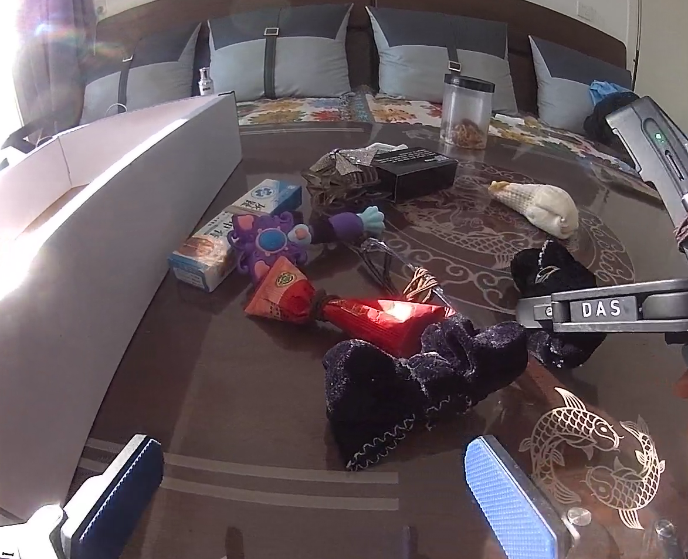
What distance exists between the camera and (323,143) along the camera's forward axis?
1.737 feet

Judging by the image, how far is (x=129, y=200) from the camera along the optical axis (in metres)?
0.207

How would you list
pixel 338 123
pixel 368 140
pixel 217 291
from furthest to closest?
pixel 338 123 → pixel 368 140 → pixel 217 291

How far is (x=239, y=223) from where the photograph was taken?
0.247 m

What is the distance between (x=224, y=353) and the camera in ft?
0.678

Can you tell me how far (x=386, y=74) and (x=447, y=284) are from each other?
1.240 metres

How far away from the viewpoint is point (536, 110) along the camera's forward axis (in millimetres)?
1308

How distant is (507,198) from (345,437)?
31.6 cm

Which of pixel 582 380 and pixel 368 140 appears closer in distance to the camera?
pixel 582 380

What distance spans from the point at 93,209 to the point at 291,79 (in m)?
1.229

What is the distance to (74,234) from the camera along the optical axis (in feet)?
0.497

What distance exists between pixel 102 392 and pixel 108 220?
104 millimetres

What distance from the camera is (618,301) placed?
4.40 inches

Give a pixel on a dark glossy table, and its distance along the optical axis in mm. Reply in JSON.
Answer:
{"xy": [274, 427], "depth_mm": 169}

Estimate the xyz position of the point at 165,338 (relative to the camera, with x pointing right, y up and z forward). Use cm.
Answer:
(-11.7, -3.6, 21.4)

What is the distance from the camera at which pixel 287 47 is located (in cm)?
113.3

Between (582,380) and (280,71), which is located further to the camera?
(280,71)

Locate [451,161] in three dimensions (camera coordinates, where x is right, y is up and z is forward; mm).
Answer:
(124, 137, 387)
